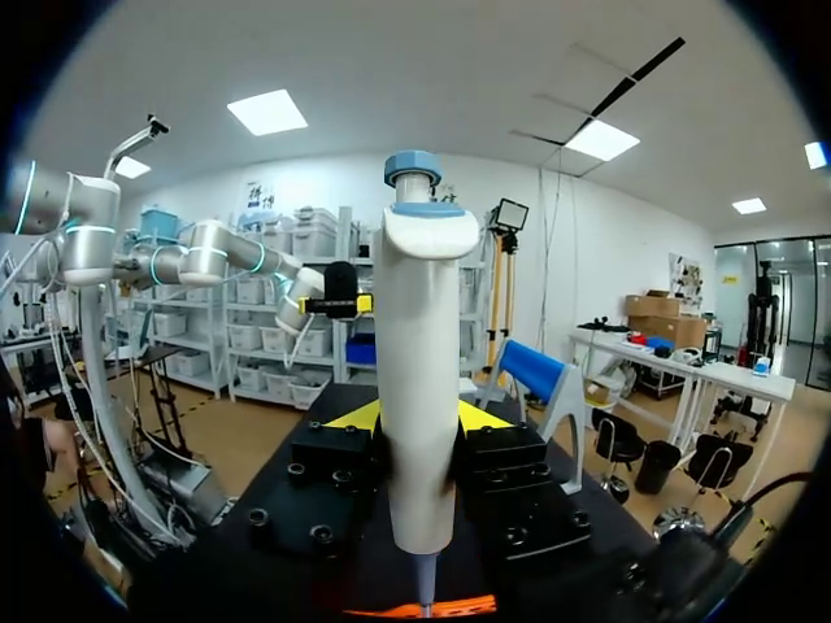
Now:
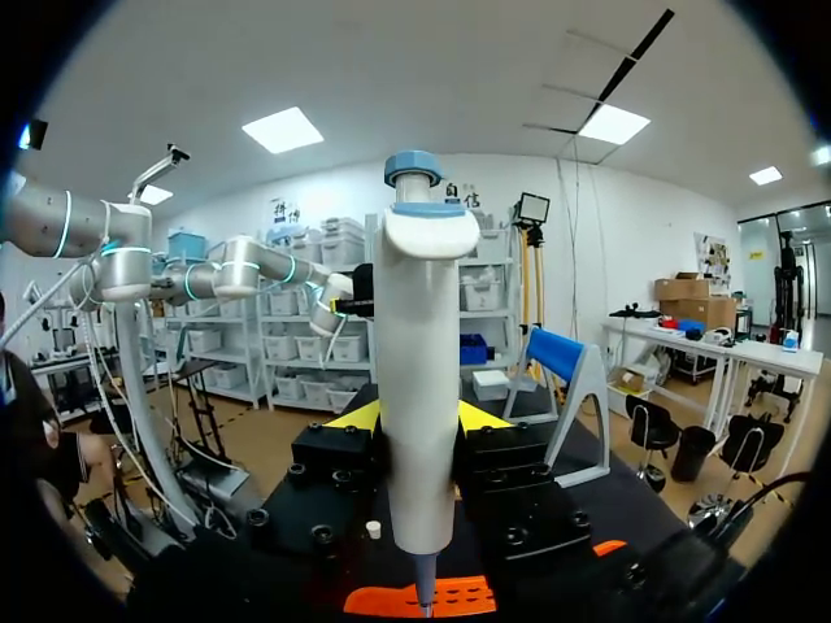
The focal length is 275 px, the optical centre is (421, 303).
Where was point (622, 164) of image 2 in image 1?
[605, 179]
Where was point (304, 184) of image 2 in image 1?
[282, 170]
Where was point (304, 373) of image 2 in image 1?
[267, 364]
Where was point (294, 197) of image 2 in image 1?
[270, 182]
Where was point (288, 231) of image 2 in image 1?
[261, 217]
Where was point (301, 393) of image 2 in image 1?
[263, 385]
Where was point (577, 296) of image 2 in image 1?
[546, 305]
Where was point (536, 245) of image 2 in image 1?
[510, 252]
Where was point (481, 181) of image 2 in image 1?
[460, 183]
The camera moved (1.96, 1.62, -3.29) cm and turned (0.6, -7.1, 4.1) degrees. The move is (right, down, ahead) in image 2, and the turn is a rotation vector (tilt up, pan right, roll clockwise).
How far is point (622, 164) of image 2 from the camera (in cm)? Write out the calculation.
Same point in image 1: (605, 179)
Lens distortion: too large to triangulate
Estimated depth ≈ 237.1 cm
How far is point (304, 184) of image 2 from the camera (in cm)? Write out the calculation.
Same point in image 1: (282, 170)
Lens distortion: too large to triangulate
Estimated depth ≈ 278.4 cm
